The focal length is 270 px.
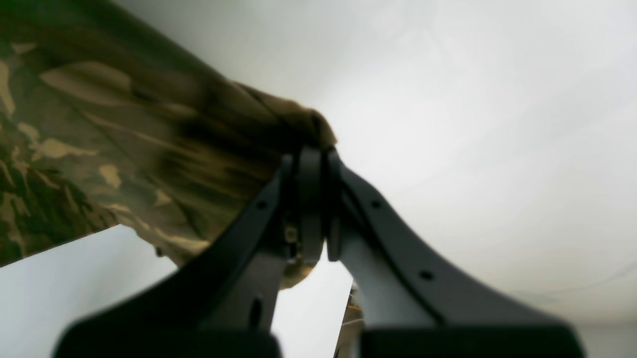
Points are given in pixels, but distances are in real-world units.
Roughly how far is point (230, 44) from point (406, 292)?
47.2 centimetres

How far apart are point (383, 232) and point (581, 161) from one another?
0.55 meters

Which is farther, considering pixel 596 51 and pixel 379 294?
pixel 596 51

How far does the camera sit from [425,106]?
1.416ft

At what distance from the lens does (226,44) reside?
0.43 meters

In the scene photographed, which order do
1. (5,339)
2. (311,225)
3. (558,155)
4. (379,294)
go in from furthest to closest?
(558,155)
(5,339)
(311,225)
(379,294)

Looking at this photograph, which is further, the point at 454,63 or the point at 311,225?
the point at 454,63

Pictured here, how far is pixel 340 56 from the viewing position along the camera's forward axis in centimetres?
40.8

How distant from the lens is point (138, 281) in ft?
1.37

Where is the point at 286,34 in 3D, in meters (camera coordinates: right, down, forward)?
(-0.048, -0.214, 0.402)

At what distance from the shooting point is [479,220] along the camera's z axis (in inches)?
23.93

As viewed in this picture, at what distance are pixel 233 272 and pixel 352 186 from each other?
0.05 metres

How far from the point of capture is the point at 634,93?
13.48 inches

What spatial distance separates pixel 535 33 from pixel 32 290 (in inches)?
27.62

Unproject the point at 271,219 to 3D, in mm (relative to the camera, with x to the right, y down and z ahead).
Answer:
(-14, 12, 80)

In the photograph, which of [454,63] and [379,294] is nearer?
[379,294]

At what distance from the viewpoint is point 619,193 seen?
457mm

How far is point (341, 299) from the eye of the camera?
67.9 cm

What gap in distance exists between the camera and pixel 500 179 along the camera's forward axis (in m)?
0.50

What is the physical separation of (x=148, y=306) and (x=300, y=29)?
419mm

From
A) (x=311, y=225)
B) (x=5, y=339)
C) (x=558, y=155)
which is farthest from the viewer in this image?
(x=558, y=155)

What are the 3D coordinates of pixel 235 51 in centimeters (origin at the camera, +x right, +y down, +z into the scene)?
(-13.4, -20.6, 43.9)

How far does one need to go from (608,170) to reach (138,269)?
76.1 cm
